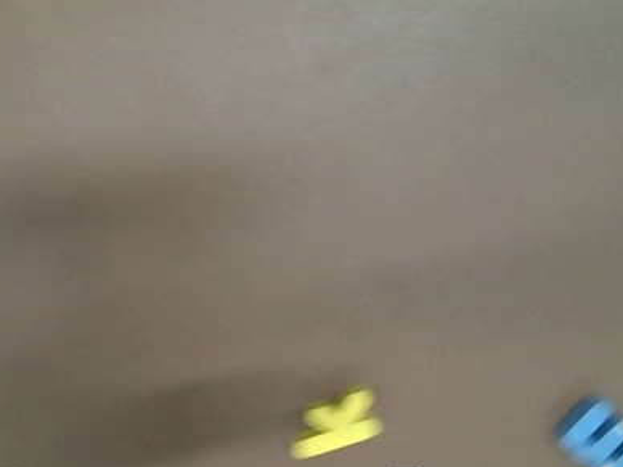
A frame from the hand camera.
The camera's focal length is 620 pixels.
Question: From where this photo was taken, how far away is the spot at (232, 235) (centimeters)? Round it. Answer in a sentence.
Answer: The range from the camera to the spot at (232, 235) is 24 cm.

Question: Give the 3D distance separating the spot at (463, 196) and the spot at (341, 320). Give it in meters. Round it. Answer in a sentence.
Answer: The real-world distance between the spot at (463, 196) and the spot at (341, 320) is approximately 0.07 m.

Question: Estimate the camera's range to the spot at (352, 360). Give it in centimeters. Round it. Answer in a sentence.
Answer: Looking through the camera, the spot at (352, 360) is about 26 cm away.

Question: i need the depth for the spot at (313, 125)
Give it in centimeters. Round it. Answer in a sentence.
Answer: The distance from the camera to the spot at (313, 125) is 24 cm.

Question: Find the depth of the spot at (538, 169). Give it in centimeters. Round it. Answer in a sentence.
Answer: The distance from the camera to the spot at (538, 169) is 26 cm.

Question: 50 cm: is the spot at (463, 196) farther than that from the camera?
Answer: No

